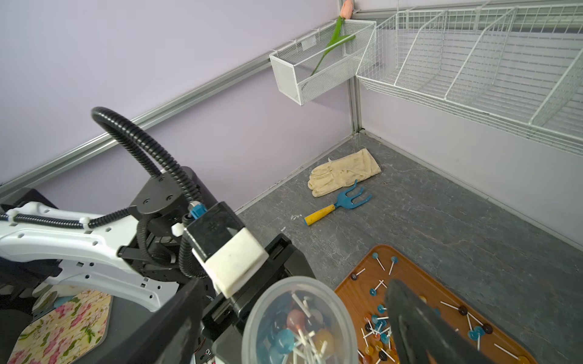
**Would a 9.6 centimeters advance of the TCP along its approach vector fall short of the brown tray seen at 361,304? Answer yes or no.**
Yes.

**how do i move the hand so it points straight at the brown tray seen at 361,304, left/right and up/down
I need it in cm.**
15.0 centimeters to the right; 35.1 centimeters down.

